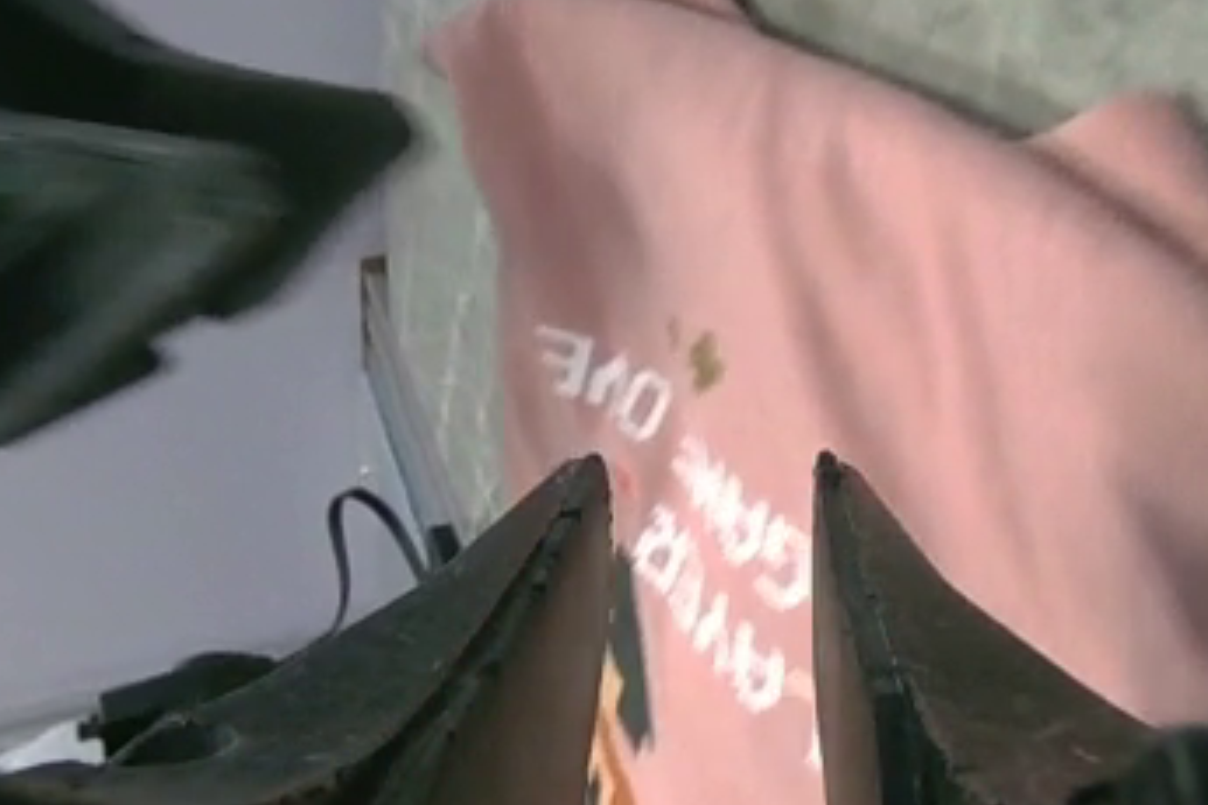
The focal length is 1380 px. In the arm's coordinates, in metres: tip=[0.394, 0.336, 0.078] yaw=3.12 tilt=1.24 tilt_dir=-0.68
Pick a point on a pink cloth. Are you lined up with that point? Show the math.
Pink cloth: at (1104, 390)
Going straight down, the gripper lands at: (1010, 444)
Offset right in the picture ≈ 0.014 m
Offset up in the picture ≈ 0.010 m
Picture right, in the arm's axes = (cos(yaw), sin(yaw)) = (cos(3.12), sin(3.12)) = (-1.000, 0.022)
Picture up, in the arm's axes = (-sin(yaw), cos(yaw)) = (-0.022, -1.000)
Move = offset right × picture right + offset up × picture up = 0.014 × (-1.000, 0.022) + 0.010 × (-0.022, -1.000) = (-0.014, -0.010) m
New position = tip + move = (0.394, 0.336) + (-0.014, -0.010) = (0.380, 0.326) m
Length of the move = √((-0.014)² + (-0.010)²) = 0.017 m
Lined up (within 0.02 m)? 0.017 < 0.02, so yes
